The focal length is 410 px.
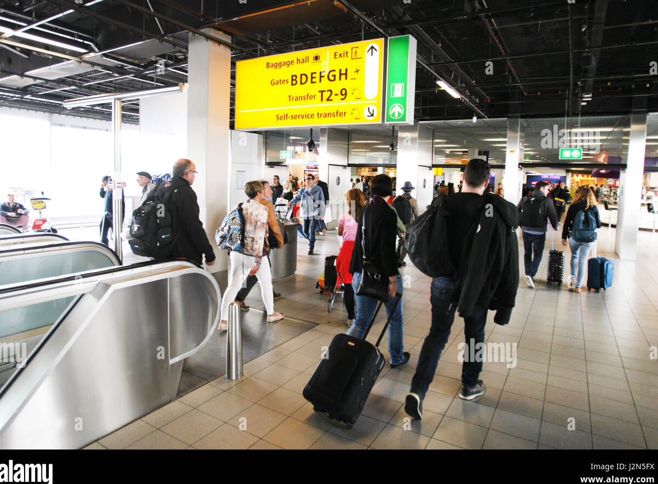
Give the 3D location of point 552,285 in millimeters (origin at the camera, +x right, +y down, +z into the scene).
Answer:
(4141, 807, 7734)

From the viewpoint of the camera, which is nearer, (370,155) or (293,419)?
(293,419)

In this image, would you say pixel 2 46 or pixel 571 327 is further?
pixel 2 46

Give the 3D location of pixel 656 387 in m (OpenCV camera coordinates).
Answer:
(2.92, 1.30, 3.74)

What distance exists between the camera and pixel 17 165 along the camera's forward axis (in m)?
18.3

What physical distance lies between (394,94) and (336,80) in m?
0.81

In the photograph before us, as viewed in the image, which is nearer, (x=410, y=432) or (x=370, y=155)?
(x=410, y=432)

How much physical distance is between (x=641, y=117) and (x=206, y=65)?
38.6 feet

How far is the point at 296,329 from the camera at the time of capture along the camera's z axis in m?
4.89

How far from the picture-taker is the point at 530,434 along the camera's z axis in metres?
2.93

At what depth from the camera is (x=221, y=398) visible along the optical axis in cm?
328

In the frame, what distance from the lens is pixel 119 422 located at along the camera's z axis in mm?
2851

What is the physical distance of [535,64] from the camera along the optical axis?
10703mm

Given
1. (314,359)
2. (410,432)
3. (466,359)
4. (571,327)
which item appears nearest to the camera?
(410,432)

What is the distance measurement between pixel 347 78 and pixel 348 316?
3013mm

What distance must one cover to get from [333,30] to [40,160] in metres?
17.3

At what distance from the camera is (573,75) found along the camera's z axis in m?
10.4

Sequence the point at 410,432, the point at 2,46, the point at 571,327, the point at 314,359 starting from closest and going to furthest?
the point at 410,432 → the point at 314,359 → the point at 571,327 → the point at 2,46

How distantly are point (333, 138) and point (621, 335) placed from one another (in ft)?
41.5

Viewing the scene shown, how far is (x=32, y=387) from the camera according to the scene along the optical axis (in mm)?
2281

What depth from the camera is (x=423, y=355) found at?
3105 mm

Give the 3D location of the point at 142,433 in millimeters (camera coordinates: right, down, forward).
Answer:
(-1256, 1287, 2792)

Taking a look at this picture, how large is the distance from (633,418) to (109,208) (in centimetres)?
882
